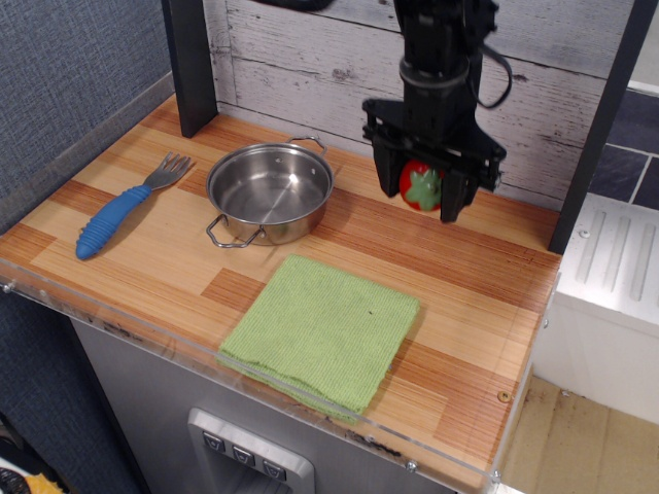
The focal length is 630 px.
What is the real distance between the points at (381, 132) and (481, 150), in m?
0.072
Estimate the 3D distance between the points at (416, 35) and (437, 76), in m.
0.026
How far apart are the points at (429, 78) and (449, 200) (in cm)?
8.8
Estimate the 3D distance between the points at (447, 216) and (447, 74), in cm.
10.7
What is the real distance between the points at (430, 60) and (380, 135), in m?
0.078
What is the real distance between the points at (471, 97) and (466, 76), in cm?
3.5
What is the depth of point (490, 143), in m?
0.383
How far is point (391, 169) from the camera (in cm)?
43.1
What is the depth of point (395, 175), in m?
0.441
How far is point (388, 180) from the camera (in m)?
0.438
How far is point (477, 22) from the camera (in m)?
0.333
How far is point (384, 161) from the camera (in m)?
0.425
